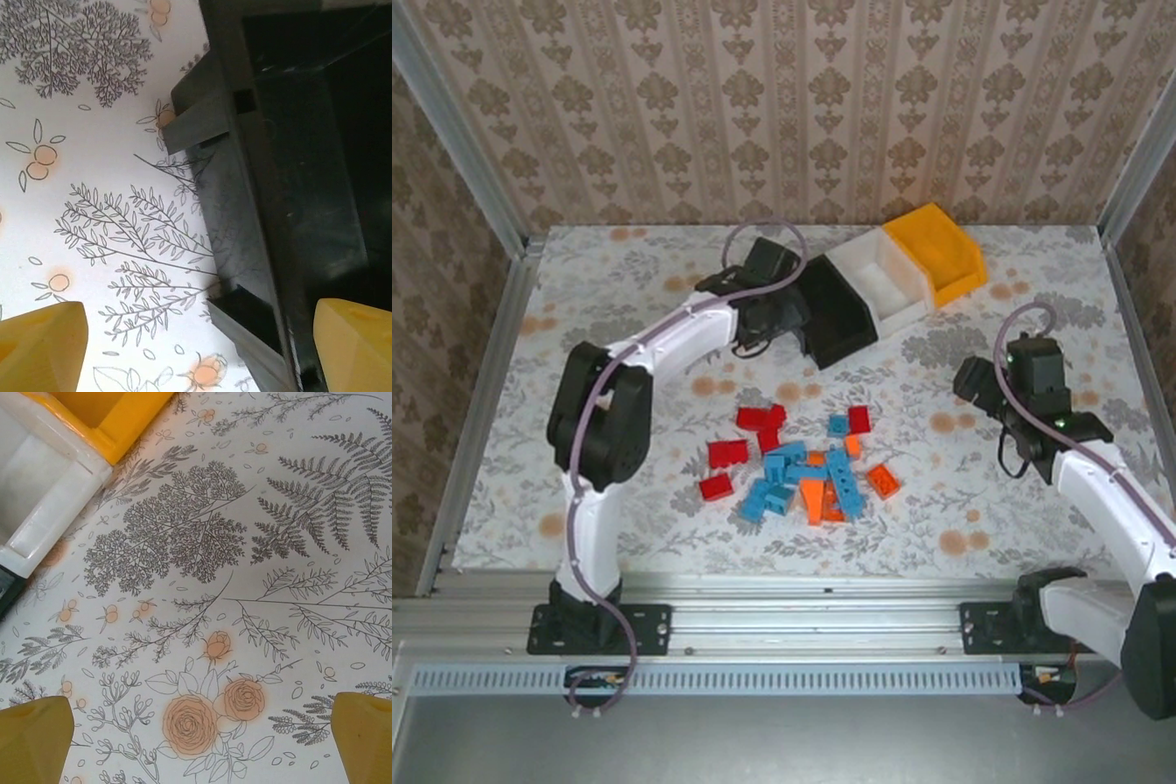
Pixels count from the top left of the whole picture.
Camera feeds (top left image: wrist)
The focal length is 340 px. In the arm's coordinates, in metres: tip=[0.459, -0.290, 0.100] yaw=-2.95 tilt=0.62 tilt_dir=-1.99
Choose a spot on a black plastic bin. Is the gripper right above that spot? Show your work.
Black plastic bin: pixel (349, 154)
Going straight down, the gripper lands at: (140, 268)
Gap right in the picture ≈ 0.118 m
Gap up in the picture ≈ 0.058 m
Picture right, in the arm's axes = (cos(yaw), sin(yaw)) = (cos(-2.95), sin(-2.95)) = (-0.982, -0.190)
Picture up, in the arm's axes = (-sin(yaw), cos(yaw)) = (0.190, -0.982)
Move = gap right * picture right + gap up * picture up = 0.118 * (-0.982, -0.190) + 0.058 * (0.190, -0.982) = (-0.105, -0.079) m
New position = tip + move = (0.459, -0.290) + (-0.105, -0.079) = (0.354, -0.369) m
Length of the move = sqrt((-0.105)^2 + (-0.079)^2) = 0.131 m
Lined up (within 0.02 m)? 0.131 >= 0.02, so no
